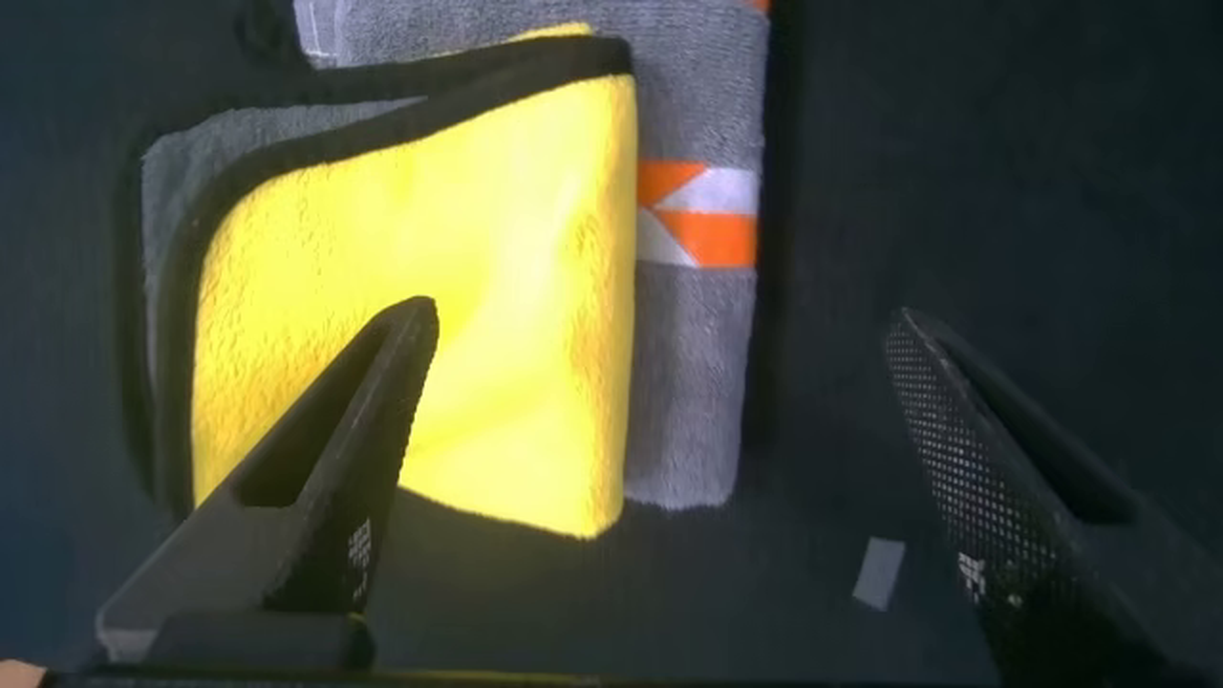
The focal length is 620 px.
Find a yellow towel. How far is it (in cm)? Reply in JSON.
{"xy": [478, 216], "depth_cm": 18.2}
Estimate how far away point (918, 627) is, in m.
0.251
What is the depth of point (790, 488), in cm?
24.8
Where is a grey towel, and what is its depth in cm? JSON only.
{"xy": [698, 39], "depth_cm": 19.2}
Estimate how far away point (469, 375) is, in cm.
18.7
